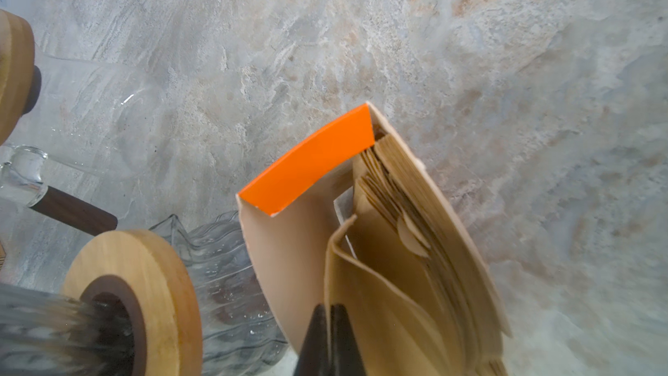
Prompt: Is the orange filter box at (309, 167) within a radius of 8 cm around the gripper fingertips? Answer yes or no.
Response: Yes

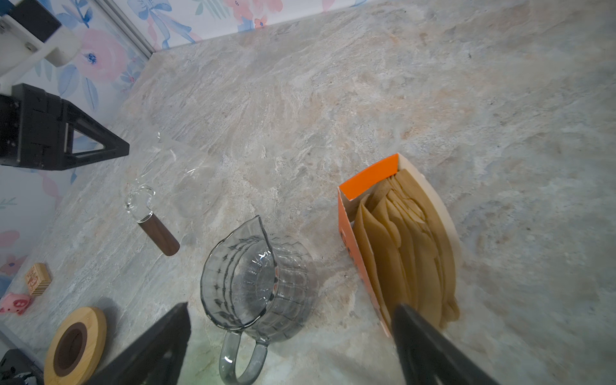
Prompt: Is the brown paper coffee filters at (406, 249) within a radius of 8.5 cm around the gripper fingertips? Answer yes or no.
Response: No

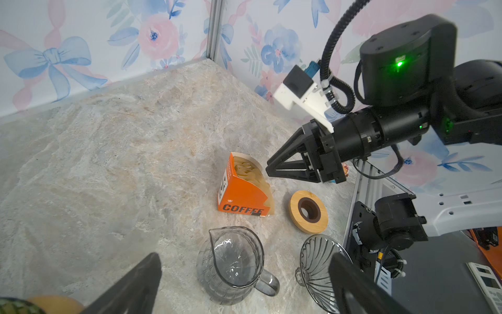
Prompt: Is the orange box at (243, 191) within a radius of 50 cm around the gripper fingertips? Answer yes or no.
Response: Yes

